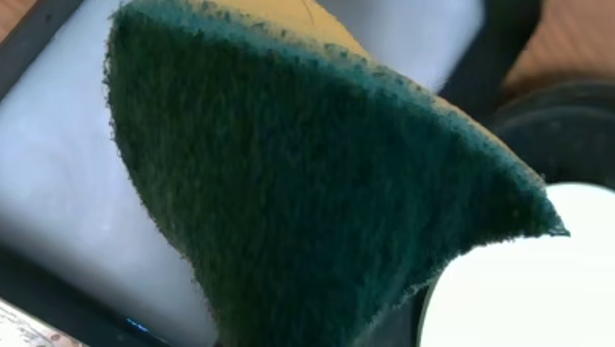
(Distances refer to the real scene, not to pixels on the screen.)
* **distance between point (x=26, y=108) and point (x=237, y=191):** 18.6cm.
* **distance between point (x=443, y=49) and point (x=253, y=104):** 25.4cm.
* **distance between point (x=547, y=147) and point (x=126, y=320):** 27.3cm.
